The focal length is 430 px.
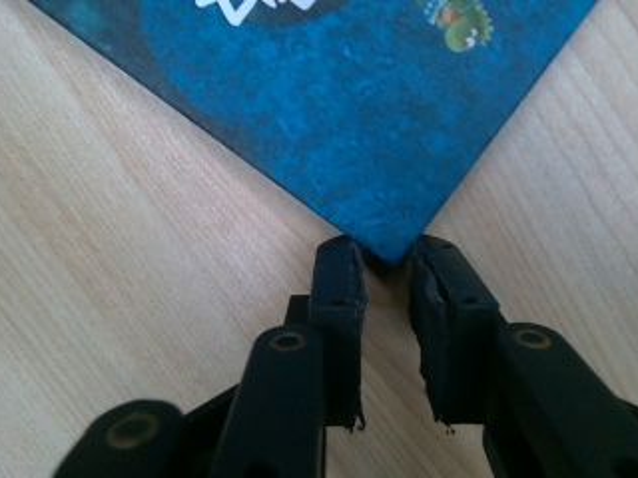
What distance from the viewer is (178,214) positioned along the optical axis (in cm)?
11.2

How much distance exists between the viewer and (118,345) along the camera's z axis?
0.117 metres

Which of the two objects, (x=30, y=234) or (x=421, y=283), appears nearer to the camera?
(x=421, y=283)

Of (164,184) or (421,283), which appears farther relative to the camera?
(164,184)

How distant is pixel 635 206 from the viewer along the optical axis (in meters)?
0.104

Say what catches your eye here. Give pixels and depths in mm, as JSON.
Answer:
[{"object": "book", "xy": [363, 110], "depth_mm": 84}]

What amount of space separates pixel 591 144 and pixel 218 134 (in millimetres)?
88

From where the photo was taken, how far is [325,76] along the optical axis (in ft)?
0.275

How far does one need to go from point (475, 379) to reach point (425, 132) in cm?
4.7

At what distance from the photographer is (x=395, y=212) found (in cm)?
8.7

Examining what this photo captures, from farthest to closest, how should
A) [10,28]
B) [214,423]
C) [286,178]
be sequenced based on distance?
[10,28] > [286,178] > [214,423]

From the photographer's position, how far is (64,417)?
121 mm

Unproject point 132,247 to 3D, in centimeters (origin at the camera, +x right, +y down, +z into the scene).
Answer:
(-4.7, 0.2, 11.4)

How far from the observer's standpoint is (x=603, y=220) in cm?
10.5

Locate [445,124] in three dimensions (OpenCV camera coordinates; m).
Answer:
(0.025, -0.023, 0.084)

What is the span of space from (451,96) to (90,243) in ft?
0.309

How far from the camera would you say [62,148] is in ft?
0.365

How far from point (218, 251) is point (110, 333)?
0.120 feet
